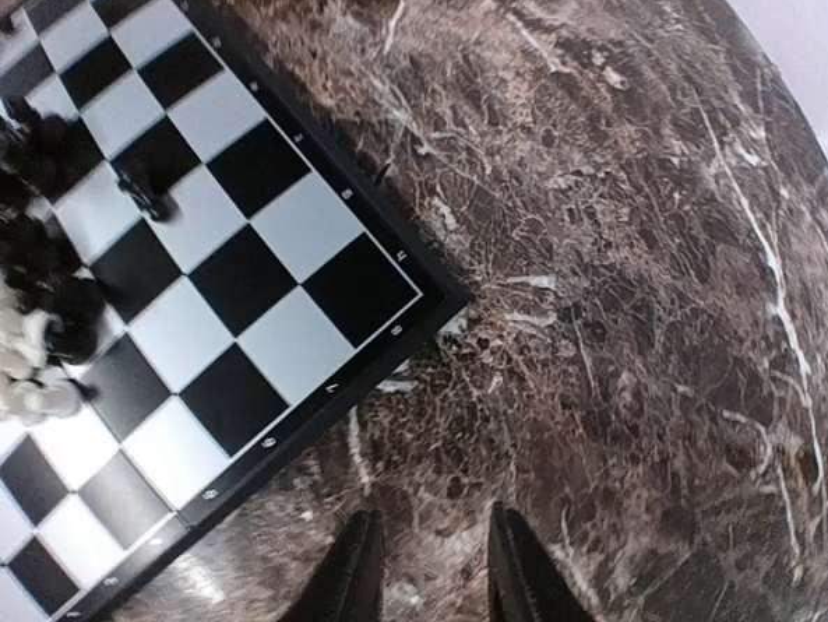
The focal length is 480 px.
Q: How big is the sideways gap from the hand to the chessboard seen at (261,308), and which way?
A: left: 64 millimetres
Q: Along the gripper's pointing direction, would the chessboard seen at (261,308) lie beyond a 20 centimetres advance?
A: no
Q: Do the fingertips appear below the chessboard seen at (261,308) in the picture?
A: yes
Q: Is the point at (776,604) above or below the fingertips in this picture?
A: below
